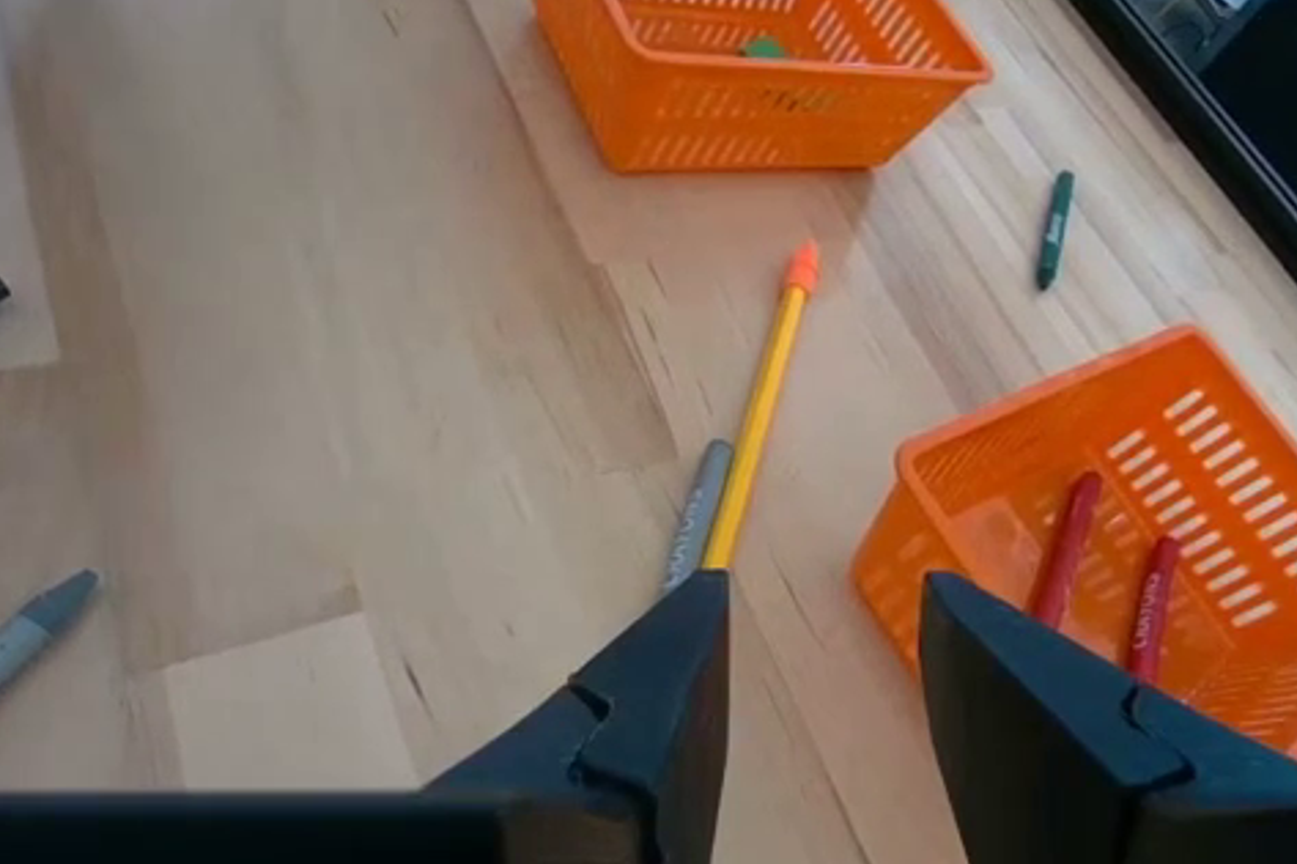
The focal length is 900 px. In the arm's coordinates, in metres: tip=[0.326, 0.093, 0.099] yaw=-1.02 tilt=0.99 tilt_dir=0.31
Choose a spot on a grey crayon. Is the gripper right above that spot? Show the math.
Grey crayon: pixel (4, 654)
Spot straight below the gripper: (617, 804)
Offset right in the picture ≈ -0.122 m
Offset up in the picture ≈ 0.015 m
Picture right, in the arm's axes = (cos(yaw), sin(yaw)) = (cos(-1.02), sin(-1.02)) = (0.523, -0.852)
Picture up, in the arm's axes = (-sin(yaw), cos(yaw)) = (0.852, 0.523)
Move = offset right * picture right + offset up * picture up = -0.122 * (0.523, -0.852) + 0.015 * (0.852, 0.523) = (-0.051, 0.112) m
New position = tip + move = (0.326, 0.093) + (-0.051, 0.112) = (0.275, 0.205) m
Distance to move = sqrt((-0.051)^2 + 0.112^2) = 0.123 m
Lined up (within 0.02 m)? 0.123 >= 0.02, so no
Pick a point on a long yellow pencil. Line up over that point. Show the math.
Long yellow pencil: pixel (802, 270)
Spot straight below the gripper: (617, 804)
Offset right in the picture ≈ 0.047 m
Offset up in the picture ≈ 0.179 m
Picture right, in the arm's axes = (cos(yaw), sin(yaw)) = (cos(-1.02), sin(-1.02)) = (0.523, -0.852)
Picture up, in the arm's axes = (-sin(yaw), cos(yaw)) = (0.852, 0.523)
Move = offset right * picture right + offset up * picture up = 0.047 * (0.523, -0.852) + 0.179 * (0.852, 0.523) = (0.177, 0.054) m
New position = tip + move = (0.326, 0.093) + (0.177, 0.054) = (0.503, 0.147) m
Distance to move = sqrt(0.177^2 + 0.054^2) = 0.185 m
Lined up already (within 0.02 m)? 0.185 >= 0.02, so no
